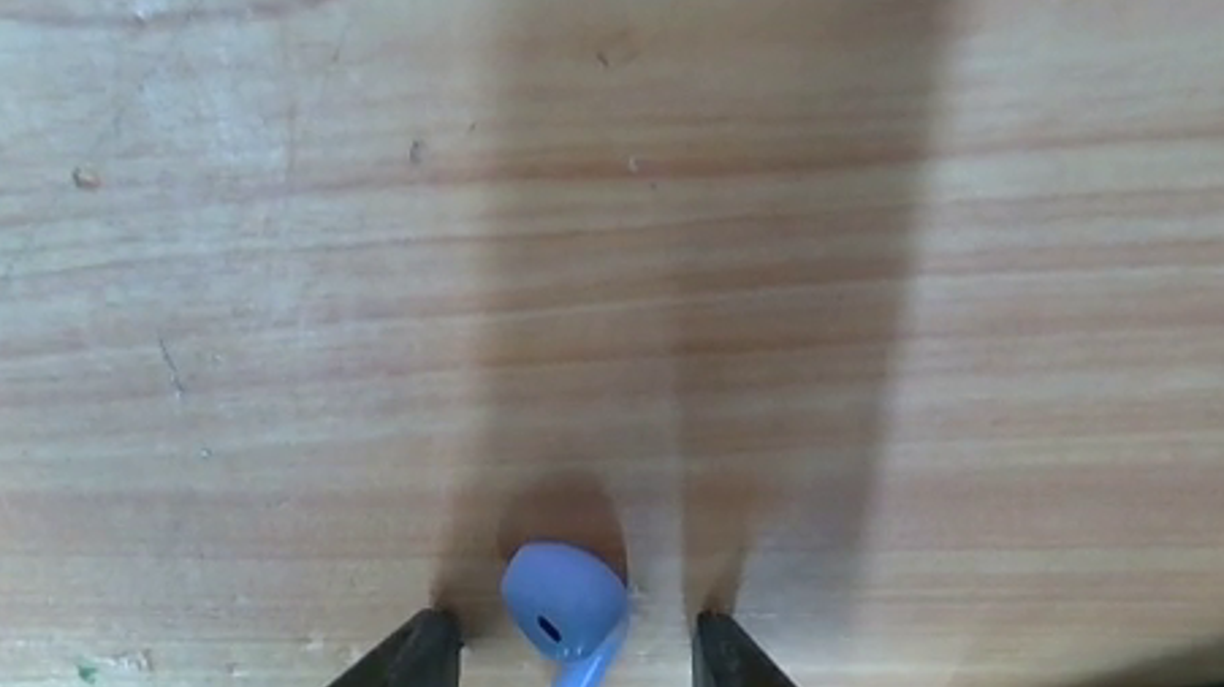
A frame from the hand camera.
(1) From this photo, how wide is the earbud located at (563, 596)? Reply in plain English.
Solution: Looks like 1.4 cm.
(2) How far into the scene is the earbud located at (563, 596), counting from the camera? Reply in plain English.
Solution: The depth is 13.8 cm.
